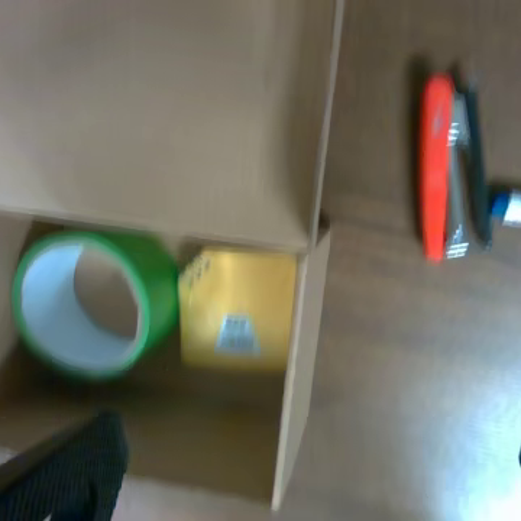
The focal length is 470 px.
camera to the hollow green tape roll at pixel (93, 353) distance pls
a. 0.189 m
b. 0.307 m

b

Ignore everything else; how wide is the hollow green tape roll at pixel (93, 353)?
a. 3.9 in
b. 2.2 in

a

